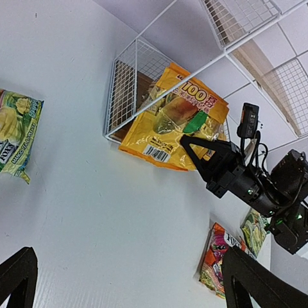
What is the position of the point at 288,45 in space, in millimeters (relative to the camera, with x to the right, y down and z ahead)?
(419, -323, 526)

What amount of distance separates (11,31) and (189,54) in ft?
1.652

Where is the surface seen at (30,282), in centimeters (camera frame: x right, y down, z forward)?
(-5.6, 6.1, 7.9)

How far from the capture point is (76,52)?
0.382 m

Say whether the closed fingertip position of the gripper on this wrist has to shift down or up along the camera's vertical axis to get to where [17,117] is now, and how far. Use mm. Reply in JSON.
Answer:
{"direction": "up", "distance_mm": 98}

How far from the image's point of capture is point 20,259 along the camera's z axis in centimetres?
7.4

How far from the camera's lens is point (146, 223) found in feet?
1.215

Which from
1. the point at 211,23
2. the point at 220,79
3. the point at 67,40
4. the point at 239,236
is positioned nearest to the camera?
the point at 211,23

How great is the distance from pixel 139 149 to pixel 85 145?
8.7 centimetres

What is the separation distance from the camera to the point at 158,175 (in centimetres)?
42.7

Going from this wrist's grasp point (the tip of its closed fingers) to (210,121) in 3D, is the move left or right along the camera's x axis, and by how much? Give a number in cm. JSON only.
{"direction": "right", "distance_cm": 10.2}

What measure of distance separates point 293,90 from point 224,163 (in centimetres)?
56.2

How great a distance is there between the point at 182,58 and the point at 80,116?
0.437m

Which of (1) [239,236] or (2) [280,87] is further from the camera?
(1) [239,236]

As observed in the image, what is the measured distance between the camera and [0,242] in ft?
0.675

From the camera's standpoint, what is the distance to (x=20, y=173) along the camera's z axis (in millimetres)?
229

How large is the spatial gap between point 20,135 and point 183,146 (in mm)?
243

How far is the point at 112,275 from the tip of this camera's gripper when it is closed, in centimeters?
24.5

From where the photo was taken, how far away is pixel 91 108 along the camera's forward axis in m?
0.368

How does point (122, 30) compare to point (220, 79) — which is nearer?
point (122, 30)

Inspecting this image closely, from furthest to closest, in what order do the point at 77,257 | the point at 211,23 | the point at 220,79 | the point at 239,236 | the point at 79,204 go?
the point at 220,79 → the point at 239,236 → the point at 79,204 → the point at 77,257 → the point at 211,23

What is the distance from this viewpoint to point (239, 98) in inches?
29.30

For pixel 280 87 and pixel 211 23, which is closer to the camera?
pixel 211 23

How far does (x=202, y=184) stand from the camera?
0.519 metres

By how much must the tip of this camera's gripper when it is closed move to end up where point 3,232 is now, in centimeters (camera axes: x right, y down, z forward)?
(-17.2, 4.8, 11.8)

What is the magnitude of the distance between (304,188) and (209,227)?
25.9 centimetres

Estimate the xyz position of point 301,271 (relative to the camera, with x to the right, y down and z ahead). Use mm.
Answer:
(567, 434, 615)
